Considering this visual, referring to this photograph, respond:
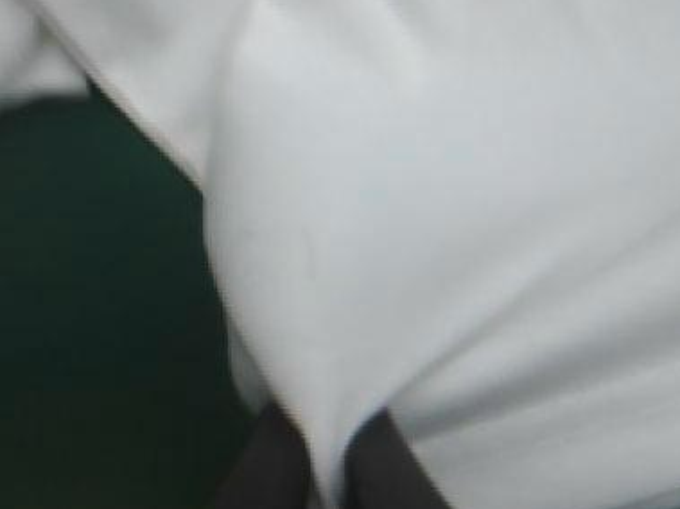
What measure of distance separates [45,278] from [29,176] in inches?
1.29

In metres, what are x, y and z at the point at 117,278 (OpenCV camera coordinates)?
(-0.067, 0.007, 0.267)

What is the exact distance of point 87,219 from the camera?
271 mm

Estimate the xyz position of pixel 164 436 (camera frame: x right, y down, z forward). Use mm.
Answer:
(-51, 53, 259)

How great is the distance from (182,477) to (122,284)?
0.06 metres

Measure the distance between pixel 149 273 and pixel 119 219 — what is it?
0.02 meters

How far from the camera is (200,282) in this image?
265 mm

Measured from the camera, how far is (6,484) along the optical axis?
0.26 m

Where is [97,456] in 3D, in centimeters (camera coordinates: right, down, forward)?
(-7.0, 5.9, 25.9)

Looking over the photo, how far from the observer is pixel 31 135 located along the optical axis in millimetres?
276

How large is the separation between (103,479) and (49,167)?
0.10 meters

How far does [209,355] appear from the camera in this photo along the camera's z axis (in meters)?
0.26

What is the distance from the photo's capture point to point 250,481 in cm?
9.4

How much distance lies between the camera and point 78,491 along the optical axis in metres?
0.26

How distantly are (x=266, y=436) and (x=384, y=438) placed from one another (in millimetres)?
14

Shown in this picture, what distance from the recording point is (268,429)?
0.11m

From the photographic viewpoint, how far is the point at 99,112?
0.902ft

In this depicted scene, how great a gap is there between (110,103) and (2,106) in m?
0.04
